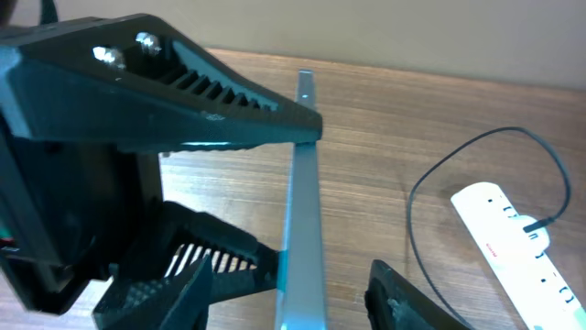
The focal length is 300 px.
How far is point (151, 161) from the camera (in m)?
0.14
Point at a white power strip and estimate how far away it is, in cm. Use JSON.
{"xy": [546, 302], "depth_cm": 34.9}
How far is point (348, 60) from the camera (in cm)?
54.5
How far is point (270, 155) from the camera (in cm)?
46.2
